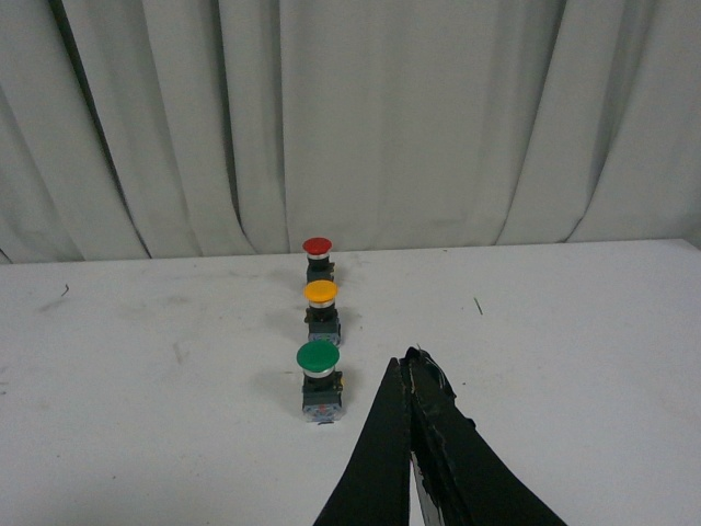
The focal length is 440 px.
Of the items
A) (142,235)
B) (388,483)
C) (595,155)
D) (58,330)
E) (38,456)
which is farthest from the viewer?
(142,235)

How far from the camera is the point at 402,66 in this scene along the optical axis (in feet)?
1.744

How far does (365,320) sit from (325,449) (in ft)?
0.627

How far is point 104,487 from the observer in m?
0.366

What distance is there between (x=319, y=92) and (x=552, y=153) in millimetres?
327

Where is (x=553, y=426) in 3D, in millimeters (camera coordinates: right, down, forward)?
(189, 148, 404)

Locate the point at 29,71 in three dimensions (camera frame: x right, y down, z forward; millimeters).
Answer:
(-386, -236, 518)

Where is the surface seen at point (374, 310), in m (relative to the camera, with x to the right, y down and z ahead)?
(0.029, 0.055, 0.567)

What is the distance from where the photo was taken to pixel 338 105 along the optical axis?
0.554 meters

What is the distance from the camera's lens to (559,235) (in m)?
0.693

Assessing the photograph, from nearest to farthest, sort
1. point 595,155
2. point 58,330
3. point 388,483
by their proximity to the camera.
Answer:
point 388,483 → point 58,330 → point 595,155

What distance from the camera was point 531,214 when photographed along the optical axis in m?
0.662

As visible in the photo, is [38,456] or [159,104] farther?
[159,104]

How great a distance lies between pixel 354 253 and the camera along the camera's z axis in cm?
69.4

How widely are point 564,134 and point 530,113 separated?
0.176ft

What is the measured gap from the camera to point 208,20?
1.641 ft

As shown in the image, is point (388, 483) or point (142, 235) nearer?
point (388, 483)

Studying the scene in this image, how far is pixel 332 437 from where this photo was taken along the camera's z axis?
40.0 centimetres

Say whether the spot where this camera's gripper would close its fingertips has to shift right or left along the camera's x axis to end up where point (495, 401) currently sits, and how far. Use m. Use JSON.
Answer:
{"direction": "right", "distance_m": 0.136}

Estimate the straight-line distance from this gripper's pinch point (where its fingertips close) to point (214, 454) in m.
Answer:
0.349

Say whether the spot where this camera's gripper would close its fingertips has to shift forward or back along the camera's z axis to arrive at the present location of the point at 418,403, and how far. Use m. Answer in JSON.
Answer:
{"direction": "back", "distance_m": 0.019}

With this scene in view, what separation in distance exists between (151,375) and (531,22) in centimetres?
59.9

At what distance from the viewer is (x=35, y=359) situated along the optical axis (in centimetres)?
50.4

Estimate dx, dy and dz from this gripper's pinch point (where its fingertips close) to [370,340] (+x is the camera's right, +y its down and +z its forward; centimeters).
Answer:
(1.5, 6.3, 41.7)

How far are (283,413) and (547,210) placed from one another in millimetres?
488

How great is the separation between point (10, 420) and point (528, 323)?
0.572 m

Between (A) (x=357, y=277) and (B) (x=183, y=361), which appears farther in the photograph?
(A) (x=357, y=277)
